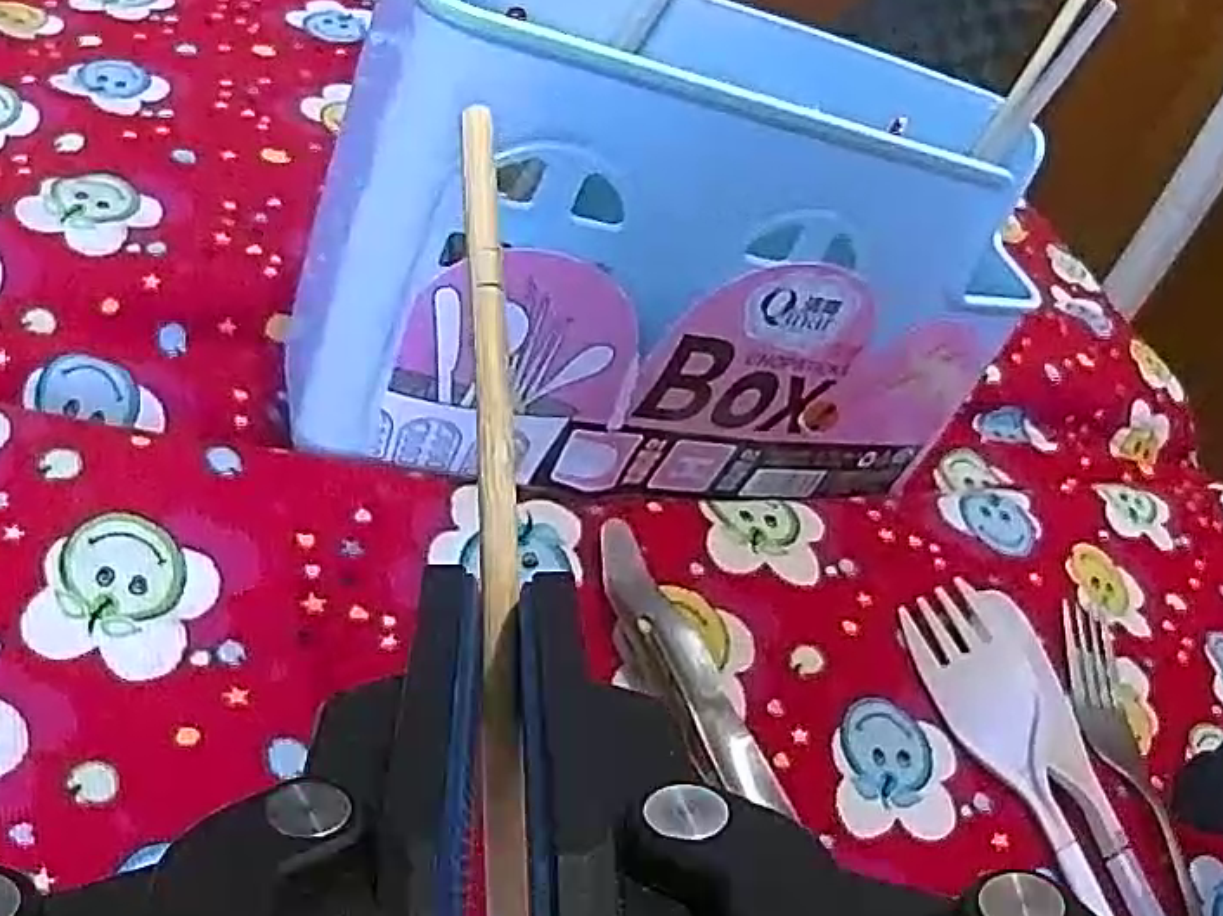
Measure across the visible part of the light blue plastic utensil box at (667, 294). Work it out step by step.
Physical span ≈ 12.7 cm
Edge pixels: (617, 488), (744, 6)
Apparent span = √((744 − 617)² + (488 − 6)²) = 498 px
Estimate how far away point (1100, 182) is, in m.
1.452
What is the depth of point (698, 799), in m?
0.079
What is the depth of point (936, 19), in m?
1.436
